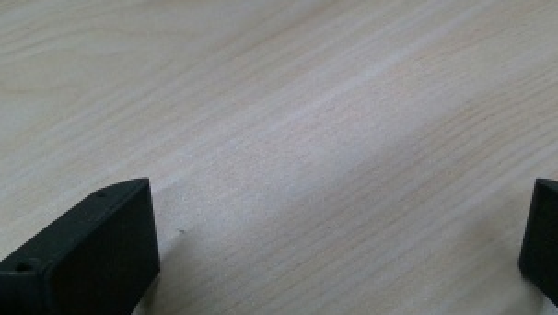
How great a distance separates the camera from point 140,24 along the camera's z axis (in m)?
0.186

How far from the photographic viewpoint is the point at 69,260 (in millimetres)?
65

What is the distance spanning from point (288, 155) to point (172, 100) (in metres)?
0.053

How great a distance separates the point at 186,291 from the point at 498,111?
0.131 m

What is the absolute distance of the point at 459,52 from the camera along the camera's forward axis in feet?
0.551

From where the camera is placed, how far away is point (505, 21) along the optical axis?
0.177 m

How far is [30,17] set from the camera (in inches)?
7.66

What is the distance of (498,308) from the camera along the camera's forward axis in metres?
0.115

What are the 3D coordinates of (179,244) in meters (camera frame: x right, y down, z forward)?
(-0.032, 0.028, 0.132)

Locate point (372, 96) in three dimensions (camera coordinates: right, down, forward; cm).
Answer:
(3.7, -2.4, 15.8)

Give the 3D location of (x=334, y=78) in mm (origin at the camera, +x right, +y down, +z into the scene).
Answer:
(23, -32, 164)

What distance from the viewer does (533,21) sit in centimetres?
17.6

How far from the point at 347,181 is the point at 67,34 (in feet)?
0.460

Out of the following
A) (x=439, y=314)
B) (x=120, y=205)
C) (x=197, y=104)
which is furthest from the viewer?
(x=197, y=104)

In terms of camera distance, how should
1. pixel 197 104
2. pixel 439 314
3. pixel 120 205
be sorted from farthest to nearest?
pixel 197 104, pixel 439 314, pixel 120 205

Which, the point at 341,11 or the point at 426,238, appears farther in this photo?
the point at 341,11

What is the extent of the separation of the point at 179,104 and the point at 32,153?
0.056 m

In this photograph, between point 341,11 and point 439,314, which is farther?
point 341,11

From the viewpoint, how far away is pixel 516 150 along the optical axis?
0.142 m

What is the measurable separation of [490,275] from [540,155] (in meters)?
0.052

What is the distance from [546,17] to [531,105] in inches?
2.20

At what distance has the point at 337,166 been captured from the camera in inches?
5.64

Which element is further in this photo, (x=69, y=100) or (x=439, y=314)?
(x=69, y=100)
